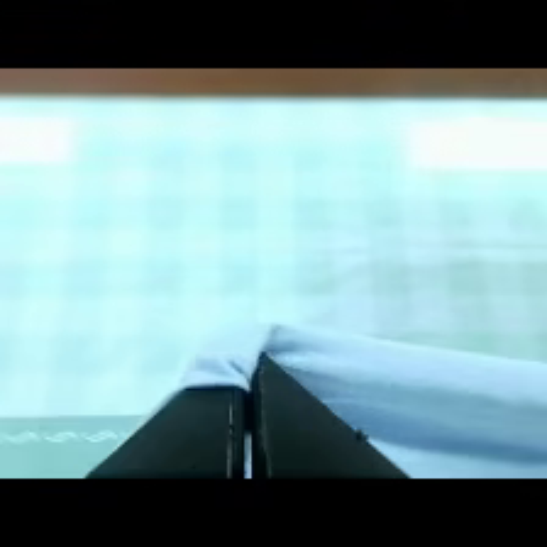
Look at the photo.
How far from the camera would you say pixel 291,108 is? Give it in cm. 65
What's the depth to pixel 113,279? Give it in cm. 57
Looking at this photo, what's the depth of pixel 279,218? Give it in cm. 61
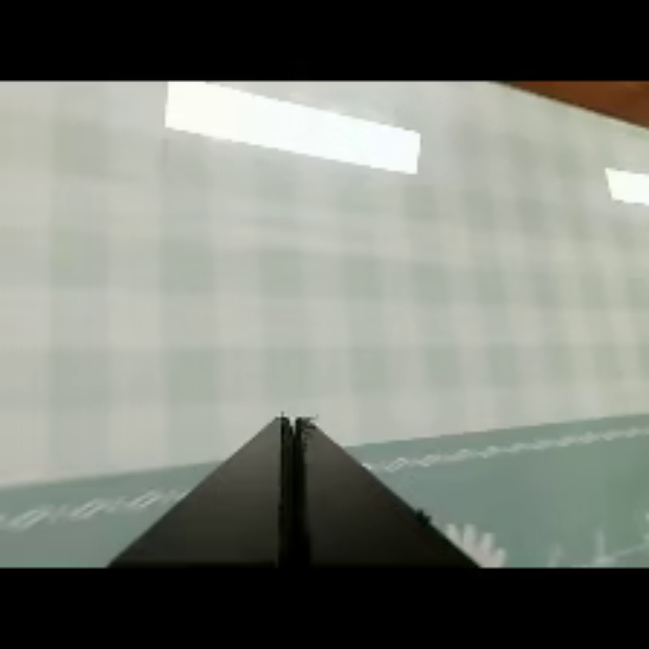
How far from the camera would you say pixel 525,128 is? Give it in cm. 78
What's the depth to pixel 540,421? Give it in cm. 66
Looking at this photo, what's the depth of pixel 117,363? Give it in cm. 46
